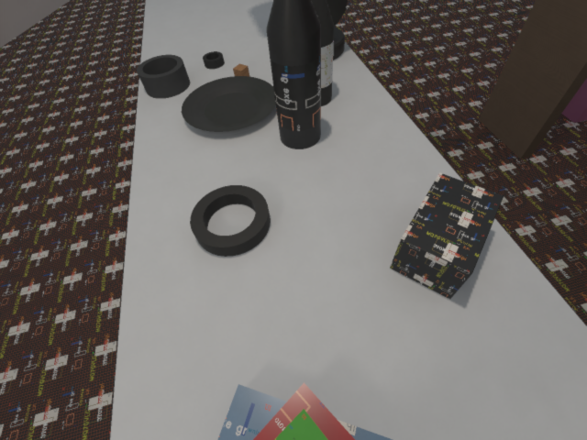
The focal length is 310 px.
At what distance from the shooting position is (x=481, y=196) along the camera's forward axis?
1.227 ft

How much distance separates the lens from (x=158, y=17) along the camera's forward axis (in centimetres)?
97.6

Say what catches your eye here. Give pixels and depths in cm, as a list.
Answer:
- plate (228,104): 64.9 cm

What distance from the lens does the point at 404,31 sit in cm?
233.3

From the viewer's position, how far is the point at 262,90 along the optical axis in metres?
0.657

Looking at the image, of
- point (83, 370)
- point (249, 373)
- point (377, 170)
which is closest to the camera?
point (249, 373)

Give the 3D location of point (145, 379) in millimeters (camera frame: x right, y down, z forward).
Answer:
(-164, 176, 342)

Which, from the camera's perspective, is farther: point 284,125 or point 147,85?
point 147,85

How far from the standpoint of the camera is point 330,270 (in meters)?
0.405

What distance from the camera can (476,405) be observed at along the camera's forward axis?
0.306 m

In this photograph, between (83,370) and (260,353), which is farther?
(83,370)

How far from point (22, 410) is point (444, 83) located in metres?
2.448

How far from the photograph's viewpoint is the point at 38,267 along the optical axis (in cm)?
128.3

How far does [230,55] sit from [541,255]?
127.9 centimetres

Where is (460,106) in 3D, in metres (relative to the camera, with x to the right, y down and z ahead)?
(0.940, -0.636, 1.733)

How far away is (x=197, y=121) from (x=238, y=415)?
1.672 feet

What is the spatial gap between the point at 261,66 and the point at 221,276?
0.556 meters

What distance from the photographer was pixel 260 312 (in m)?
0.379
